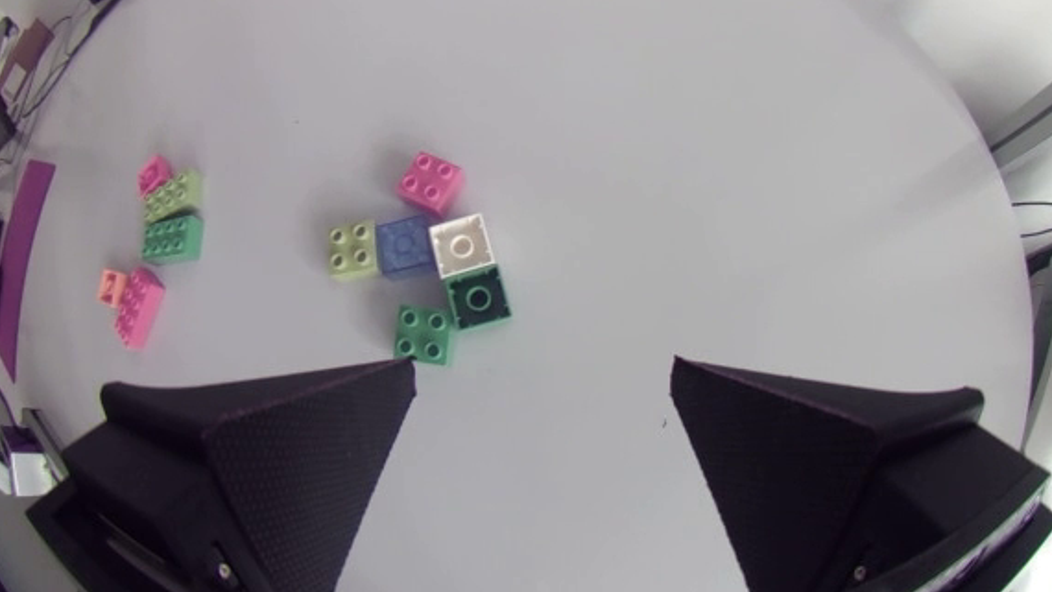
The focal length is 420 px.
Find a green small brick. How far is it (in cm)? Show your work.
Pixel: (423, 325)
Edges: (420, 360), (428, 309)
Apparent size = sqrt((428 - 420)**2 + (360 - 309)**2) = 52 px
Physical size ~ 2.9 cm
Distance from the camera = focal length * physical size / apparent size = 420 * 2.9 / 52 = 23.4 cm
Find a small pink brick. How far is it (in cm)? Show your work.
Pixel: (430, 181)
Edges: (419, 207), (442, 161)
Apparent size = sqrt((442 - 419)**2 + (207 - 161)**2) = 51 px
Physical size ~ 3.1 cm
Distance from the camera = focal length * physical size / apparent size = 420 * 3.1 / 51 = 25.5 cm
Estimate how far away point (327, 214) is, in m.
0.258
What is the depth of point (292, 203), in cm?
25.9
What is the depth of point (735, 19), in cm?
32.4
